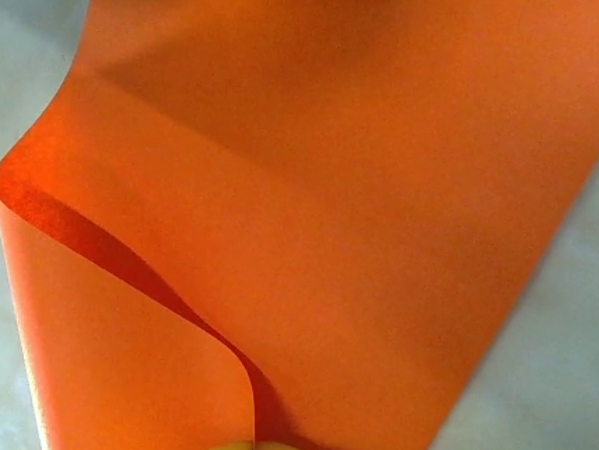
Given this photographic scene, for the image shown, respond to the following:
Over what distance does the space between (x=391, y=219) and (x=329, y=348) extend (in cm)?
2.3

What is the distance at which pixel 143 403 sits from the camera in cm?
10.2

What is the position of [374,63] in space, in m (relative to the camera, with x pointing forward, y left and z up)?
(0.092, -0.012, 0.026)

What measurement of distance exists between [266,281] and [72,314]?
0.149 ft

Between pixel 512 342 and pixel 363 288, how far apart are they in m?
0.023

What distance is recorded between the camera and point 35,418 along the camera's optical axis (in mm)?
114

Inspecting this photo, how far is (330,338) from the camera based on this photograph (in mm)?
90

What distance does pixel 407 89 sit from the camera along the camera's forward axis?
89mm

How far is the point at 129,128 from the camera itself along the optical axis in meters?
0.109

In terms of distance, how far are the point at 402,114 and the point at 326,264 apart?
26 millimetres

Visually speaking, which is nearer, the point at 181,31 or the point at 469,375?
the point at 469,375

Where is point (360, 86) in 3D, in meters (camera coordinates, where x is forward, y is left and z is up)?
(0.092, -0.010, 0.022)

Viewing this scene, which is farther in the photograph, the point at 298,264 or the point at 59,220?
the point at 59,220

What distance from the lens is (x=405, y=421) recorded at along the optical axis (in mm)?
85

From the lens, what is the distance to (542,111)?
0.269 feet

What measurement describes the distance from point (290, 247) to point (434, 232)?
2.4cm

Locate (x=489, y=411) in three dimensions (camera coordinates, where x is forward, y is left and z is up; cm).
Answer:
(8.1, -2.7, -2.7)

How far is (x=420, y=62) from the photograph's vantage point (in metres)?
0.089

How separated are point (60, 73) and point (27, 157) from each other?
2.0cm

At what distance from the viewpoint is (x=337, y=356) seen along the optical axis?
0.293 ft

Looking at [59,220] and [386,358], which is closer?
[386,358]
